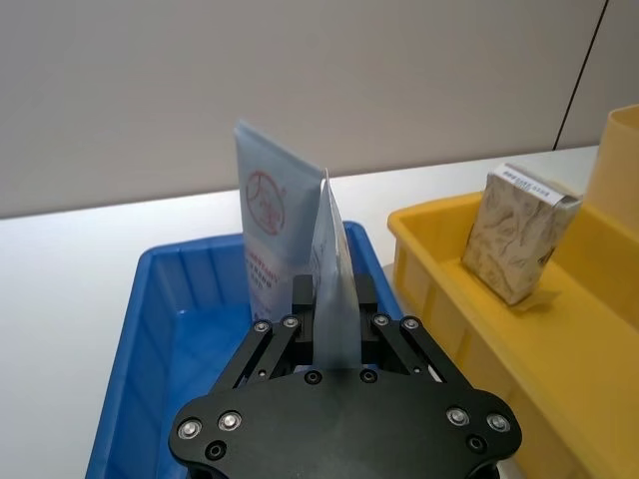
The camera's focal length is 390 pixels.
Compare the spot at pixel x=461, y=224 with the spot at pixel x=353, y=384: which one is closer to the camera? Answer in a sentence.
Answer:
The nearer to the camera, of the spot at pixel x=461, y=224 and the spot at pixel x=353, y=384, is the spot at pixel x=353, y=384.
depth from camera for the spot at pixel x=94, y=40
Answer in a sentence.
Answer:
Along the camera's viewing axis, the spot at pixel x=94, y=40 is 14.1 in out.
Measure how far the spot at pixel x=353, y=384 and the spot at pixel x=94, y=40 are from each other. Answer in a sentence.
Answer:
The estimated distance from the spot at pixel x=94, y=40 to the spot at pixel x=353, y=384 is 15.6 in.
Find the distance between the spot at pixel x=323, y=377 and the camera. Answer in a sentence.
Answer:
Along the camera's viewing axis, the spot at pixel x=323, y=377 is 4.9 in out.
Judging from the image, how far is the spot at pixel x=323, y=377 from the spot at pixel x=400, y=369? Answer in a sentence.
Answer:
Between the spot at pixel x=323, y=377 and the spot at pixel x=400, y=369, the distance is 1.3 in.
the depth at the spot at pixel x=110, y=273? Answer in a sentence.
Answer:
From the lens, the spot at pixel x=110, y=273 is about 15.2 in away.
Can you tell how far the spot at pixel x=154, y=452 is from the camera? Answer in a sentence.
Answer:
The spot at pixel x=154, y=452 sits 9.8 in from the camera.
